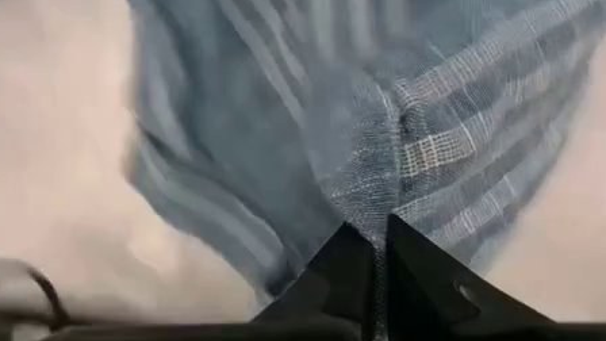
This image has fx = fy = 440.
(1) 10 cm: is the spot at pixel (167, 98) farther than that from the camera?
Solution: yes
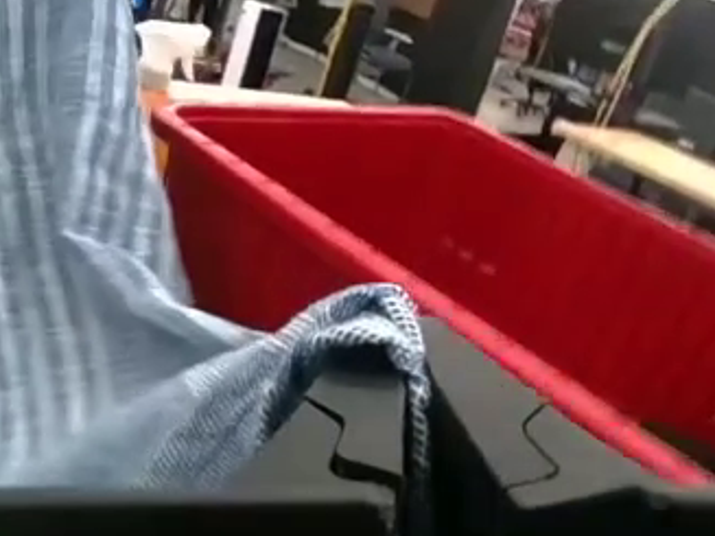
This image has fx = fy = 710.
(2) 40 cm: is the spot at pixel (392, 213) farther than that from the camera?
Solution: yes
